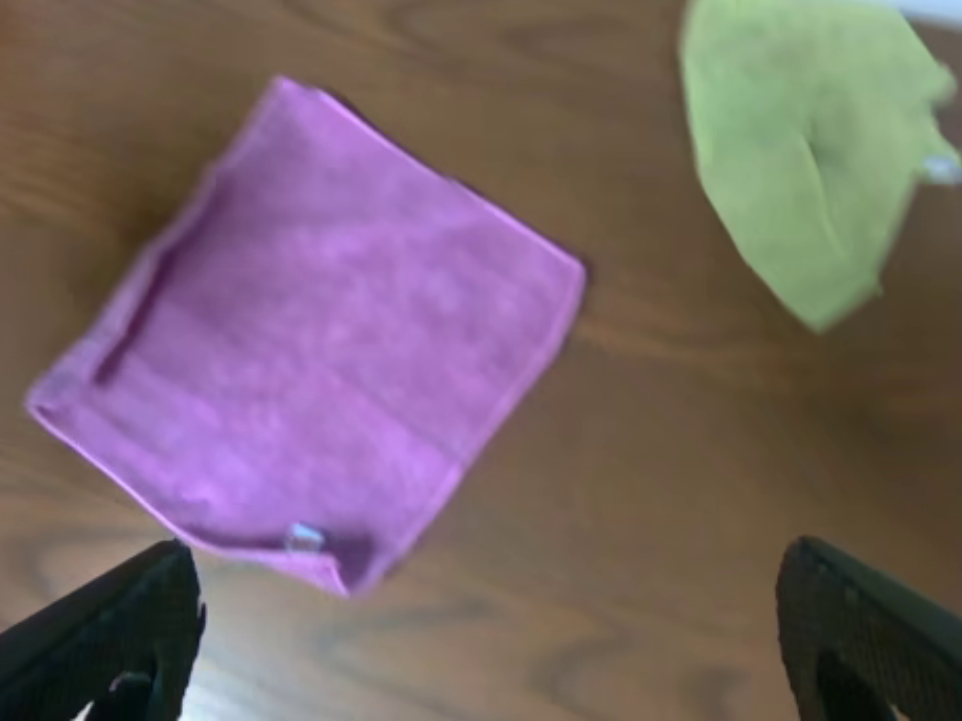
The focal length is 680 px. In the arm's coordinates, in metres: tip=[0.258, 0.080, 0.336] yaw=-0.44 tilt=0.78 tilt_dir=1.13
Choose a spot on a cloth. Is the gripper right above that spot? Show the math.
Cloth: at (296, 376)
Going straight down, the gripper lands at: (476, 589)
Error right in the image ≈ -0.123 m
Error up in the image ≈ 0.134 m
Image right, in the arm's axes = (cos(yaw), sin(yaw)) = (cos(-0.44), sin(-0.44)) = (0.905, -0.426)
Image up, in the arm's axes = (-sin(yaw), cos(yaw)) = (0.426, 0.905)
Move = error right × image right + error up × image up = -0.123 × (0.905, -0.426) + 0.134 × (0.426, 0.905) = (-0.054, 0.174) m
New position = tip + move = (0.258, 0.080) + (-0.054, 0.174) = (0.204, 0.254) m
Length of the move = √((-0.054)² + 0.174²) = 0.182 m
Lined up (within 0.02 m)? 0.182 ≥ 0.02, so no
